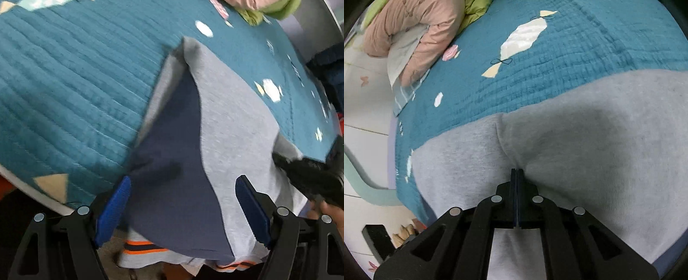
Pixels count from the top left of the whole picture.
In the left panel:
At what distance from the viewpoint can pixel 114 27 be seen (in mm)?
177

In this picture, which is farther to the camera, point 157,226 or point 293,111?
point 293,111

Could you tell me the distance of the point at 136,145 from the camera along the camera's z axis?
16.3cm

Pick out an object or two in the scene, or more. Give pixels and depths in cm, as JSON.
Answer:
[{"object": "teal quilted bed cover", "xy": [59, 65], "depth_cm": 13.6}, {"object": "navy panel", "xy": [174, 164], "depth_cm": 16.1}, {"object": "grey sweatshirt", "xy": [232, 120], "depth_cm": 19.4}]

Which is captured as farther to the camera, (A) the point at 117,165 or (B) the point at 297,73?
(B) the point at 297,73

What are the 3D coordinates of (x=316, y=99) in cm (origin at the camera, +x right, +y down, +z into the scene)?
(87.7, -23.9, 71.8)

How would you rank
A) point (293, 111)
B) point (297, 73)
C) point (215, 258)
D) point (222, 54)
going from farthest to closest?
1. point (297, 73)
2. point (293, 111)
3. point (222, 54)
4. point (215, 258)

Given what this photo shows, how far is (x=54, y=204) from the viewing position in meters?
0.116

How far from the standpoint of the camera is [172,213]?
14.6 cm

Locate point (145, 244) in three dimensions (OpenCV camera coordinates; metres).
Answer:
(-0.026, 0.097, 0.134)

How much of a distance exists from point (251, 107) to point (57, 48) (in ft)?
0.849

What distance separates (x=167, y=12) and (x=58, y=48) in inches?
7.83

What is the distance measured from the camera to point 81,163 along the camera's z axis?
0.136 m

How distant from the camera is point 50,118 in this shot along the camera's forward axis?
0.126m

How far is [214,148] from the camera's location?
181 mm

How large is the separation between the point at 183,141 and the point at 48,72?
16.0cm

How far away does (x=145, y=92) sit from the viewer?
0.594 ft

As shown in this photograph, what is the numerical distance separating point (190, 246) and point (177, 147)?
104 millimetres
